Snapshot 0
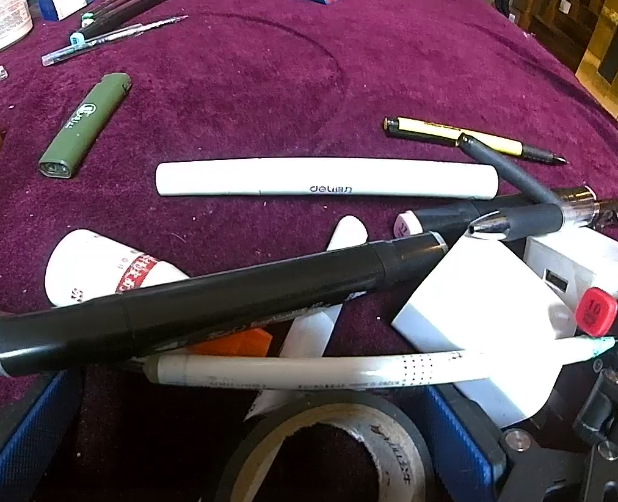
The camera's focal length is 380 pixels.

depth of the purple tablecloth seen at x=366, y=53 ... 0.26 metres.
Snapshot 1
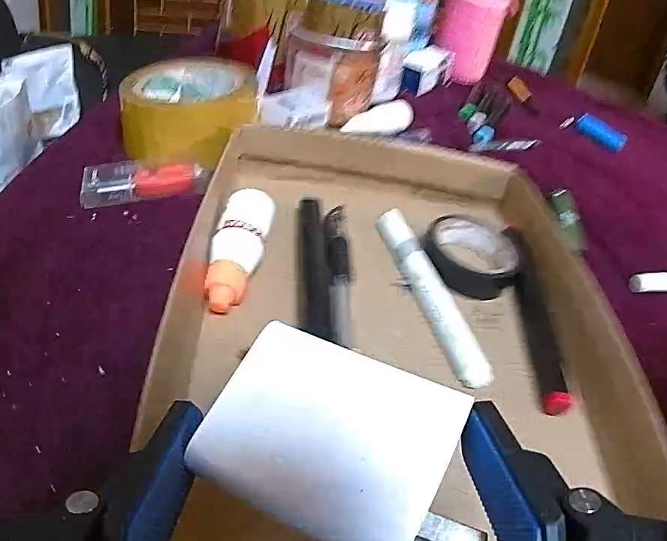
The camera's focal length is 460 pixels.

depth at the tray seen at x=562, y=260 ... 0.25 metres.
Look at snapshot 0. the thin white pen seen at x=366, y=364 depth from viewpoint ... 0.09 metres.
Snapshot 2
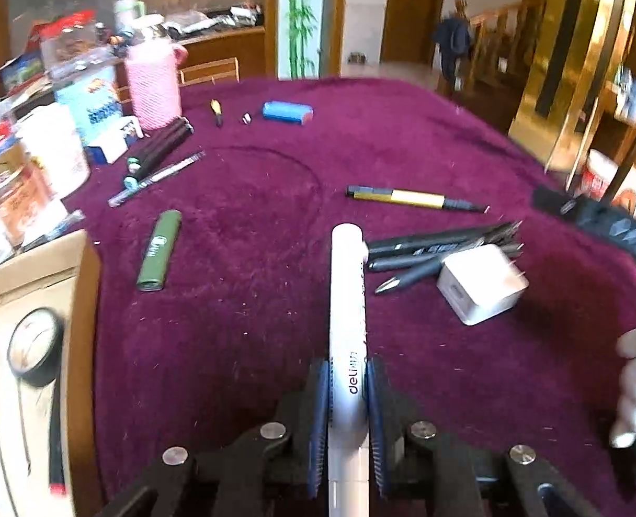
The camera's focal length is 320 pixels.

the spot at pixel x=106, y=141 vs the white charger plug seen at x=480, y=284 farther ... The spot at pixel x=106, y=141.
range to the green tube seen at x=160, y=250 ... 0.23 metres.
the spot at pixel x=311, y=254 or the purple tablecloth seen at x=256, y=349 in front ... The purple tablecloth seen at x=256, y=349.
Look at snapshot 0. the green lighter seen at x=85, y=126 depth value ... 0.15 metres.
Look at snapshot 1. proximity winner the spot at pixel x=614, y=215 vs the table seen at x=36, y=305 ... The table seen at x=36, y=305.
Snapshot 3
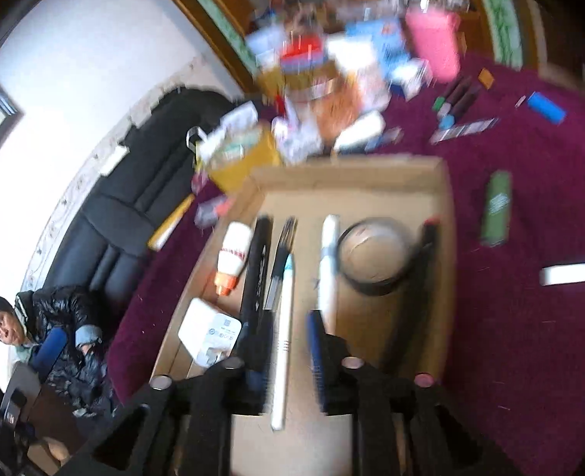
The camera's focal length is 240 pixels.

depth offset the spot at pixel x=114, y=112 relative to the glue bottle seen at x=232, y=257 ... 0.70 metres.
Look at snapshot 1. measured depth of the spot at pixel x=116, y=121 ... 0.35 metres.
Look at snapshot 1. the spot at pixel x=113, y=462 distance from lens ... 0.16 metres.
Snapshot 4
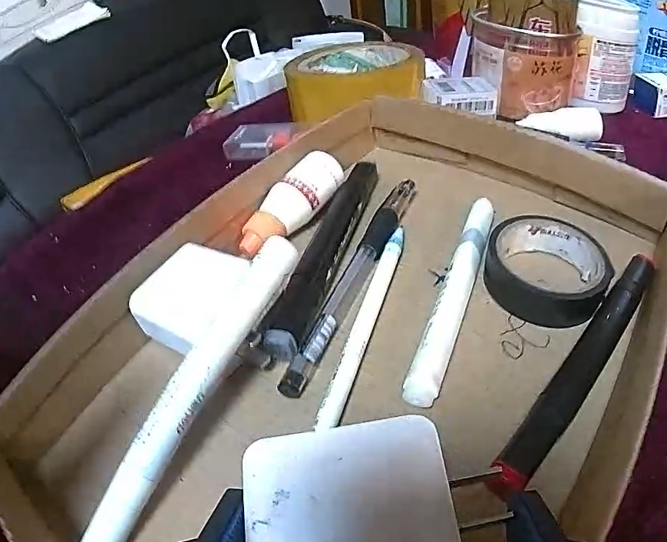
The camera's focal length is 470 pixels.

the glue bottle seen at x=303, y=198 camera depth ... 0.25 metres.
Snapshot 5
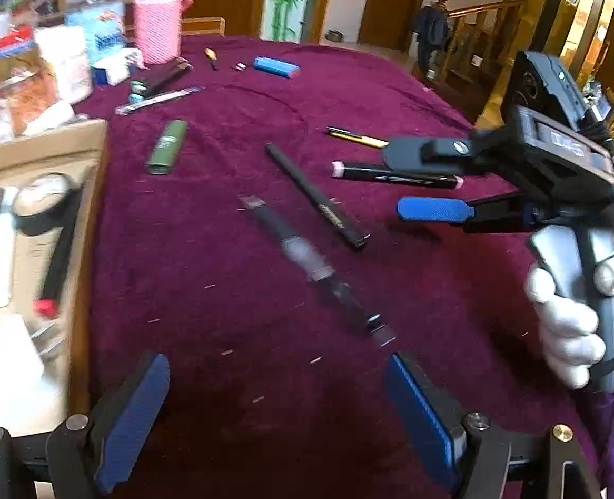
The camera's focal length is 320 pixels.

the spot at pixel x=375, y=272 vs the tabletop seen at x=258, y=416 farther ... The spot at pixel x=375, y=272.
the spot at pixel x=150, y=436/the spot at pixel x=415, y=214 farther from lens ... The spot at pixel x=415, y=214.
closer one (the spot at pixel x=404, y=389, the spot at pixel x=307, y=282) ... The spot at pixel x=404, y=389.
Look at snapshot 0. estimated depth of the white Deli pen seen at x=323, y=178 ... 0.15 metres.
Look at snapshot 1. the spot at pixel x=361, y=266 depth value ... 0.26 metres.
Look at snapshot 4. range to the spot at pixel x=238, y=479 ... 0.15 metres.
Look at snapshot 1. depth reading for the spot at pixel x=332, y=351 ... 0.11 metres.
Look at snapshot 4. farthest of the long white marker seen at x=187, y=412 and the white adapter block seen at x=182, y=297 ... The white adapter block.
